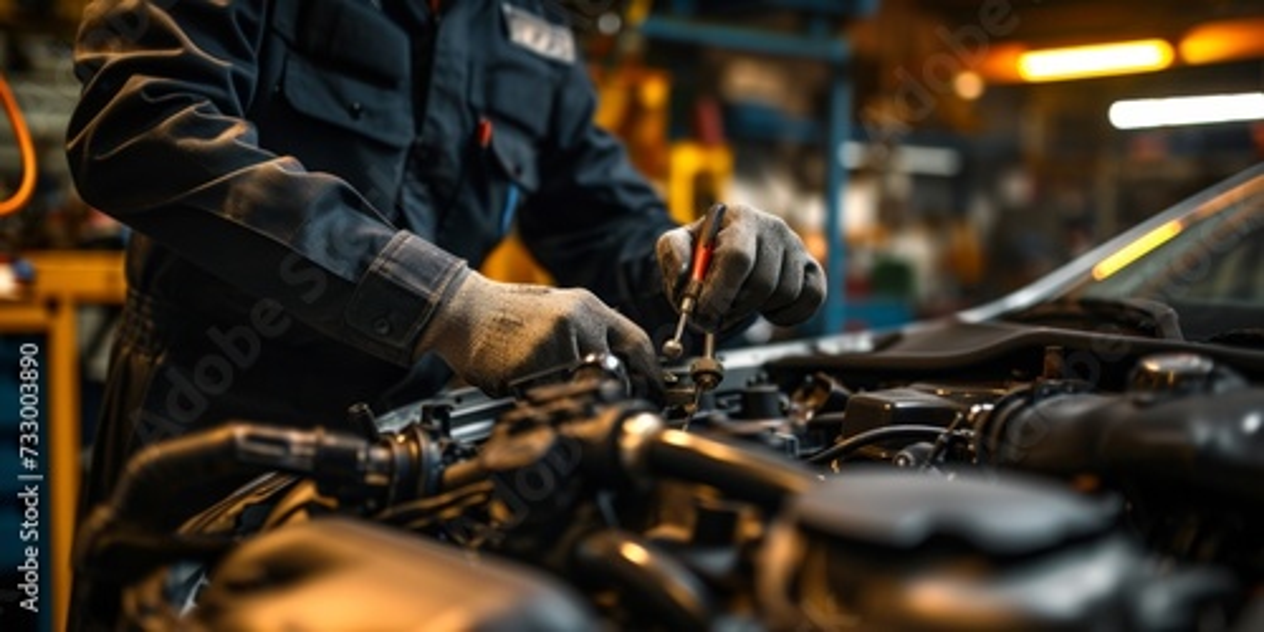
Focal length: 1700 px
<question>Checking: how far is the screwdriver near <696, 276> from the gray work glove near <532, 334>? Answer in m. Tell me briefly.</question>
<answer>Around 0.17 meters.</answer>
<question>Report the depth value at the gray work glove near <532, 334>. Answer in m. Tell me briefly.</question>
<answer>About 1.31 meters.</answer>
